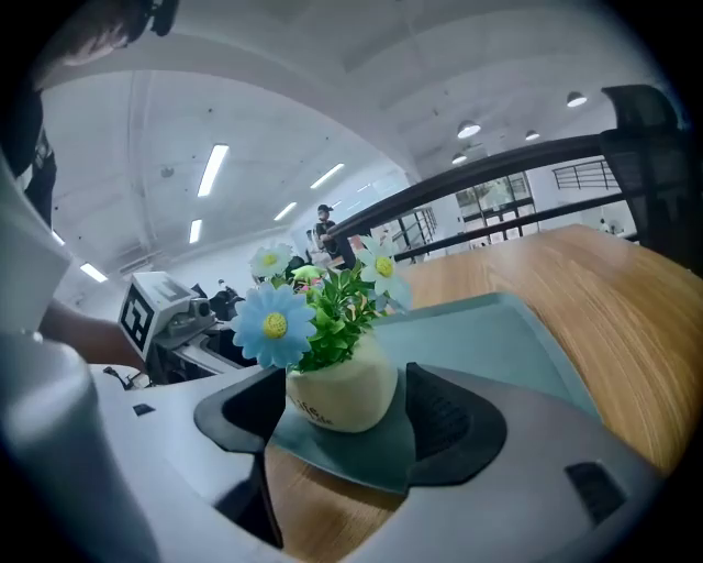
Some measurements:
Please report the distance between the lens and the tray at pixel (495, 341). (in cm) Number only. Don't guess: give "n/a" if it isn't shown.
14.7

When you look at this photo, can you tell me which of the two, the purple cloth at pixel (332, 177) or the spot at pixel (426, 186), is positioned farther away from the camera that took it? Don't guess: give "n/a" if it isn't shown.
n/a

